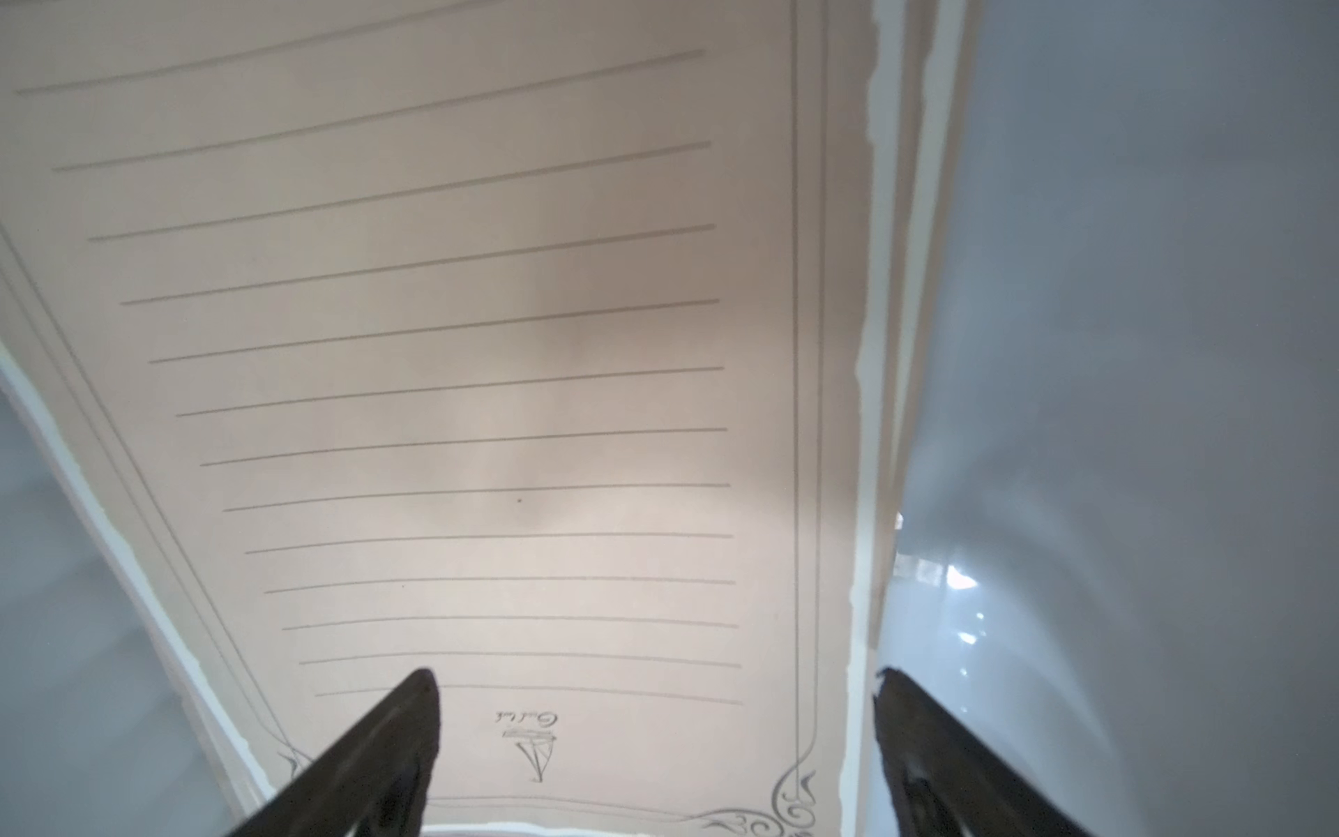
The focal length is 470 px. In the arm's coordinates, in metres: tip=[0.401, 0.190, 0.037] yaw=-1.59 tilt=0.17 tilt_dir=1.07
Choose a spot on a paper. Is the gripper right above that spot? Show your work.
Paper: pixel (434, 274)
Going straight down, the gripper lands at: (671, 605)
Gap right in the picture ≈ -0.048 m
Gap up in the picture ≈ 0.072 m
Picture right, in the arm's axes = (cos(yaw), sin(yaw)) = (cos(-1.59), sin(-1.59)) = (-0.019, -1.000)
Picture up, in the arm's axes = (-sin(yaw), cos(yaw)) = (1.000, -0.019)
Move = gap right × picture right + gap up × picture up = -0.048 × (-0.019, -1.000) + 0.072 × (1.000, -0.019) = (0.073, 0.047) m
New position = tip + move = (0.401, 0.190) + (0.073, 0.047) = (0.474, 0.237) m
Distance to move = √(0.073² + 0.047²) = 0.087 m
Lined up (within 0.02 m)? 0.087 ≥ 0.02, so no
